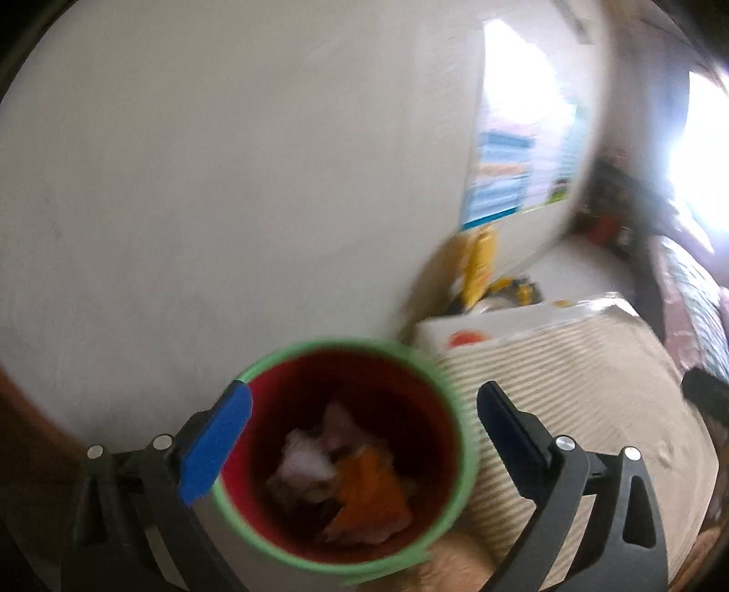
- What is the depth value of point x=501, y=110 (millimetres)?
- 517 mm
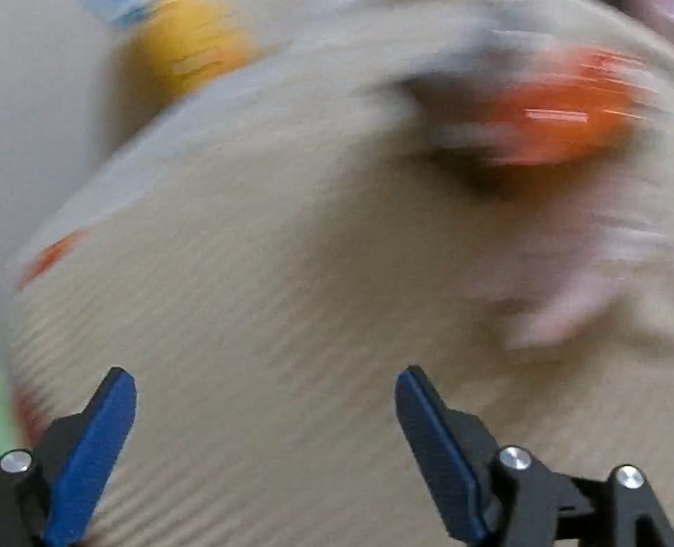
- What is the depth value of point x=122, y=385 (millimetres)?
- 101 mm
